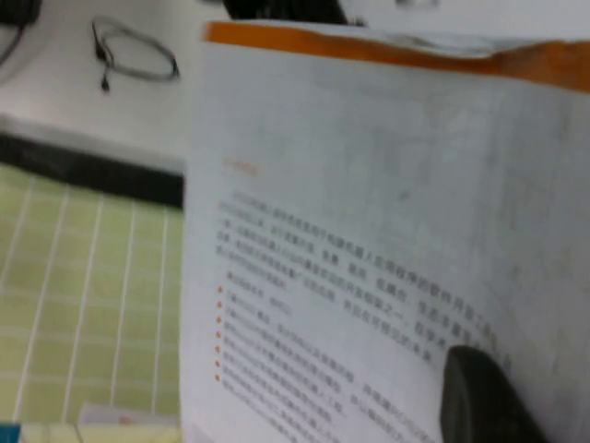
Checking: how far is the spot at (105,324) from my camera right now? Report lengths in mm. Digits only. 552
Checking: how far is the spot at (89,207) from my camera right now? Report lengths in mm. Digits only. 631
Checking: how far is the spot at (19,398) from my camera right now? Report lengths in mm. Digits only. 475
Checking: how far is the spot at (123,130) from my camera right now? Report lengths in mm. Digits only. 700
